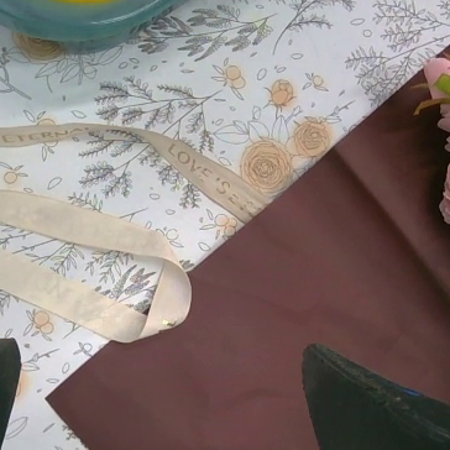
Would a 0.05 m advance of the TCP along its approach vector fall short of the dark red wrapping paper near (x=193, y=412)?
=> Yes
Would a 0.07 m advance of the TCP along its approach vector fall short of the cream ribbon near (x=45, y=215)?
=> Yes
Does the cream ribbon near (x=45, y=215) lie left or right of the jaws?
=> Left
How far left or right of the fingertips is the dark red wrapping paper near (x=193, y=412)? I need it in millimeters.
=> Right: 22 mm
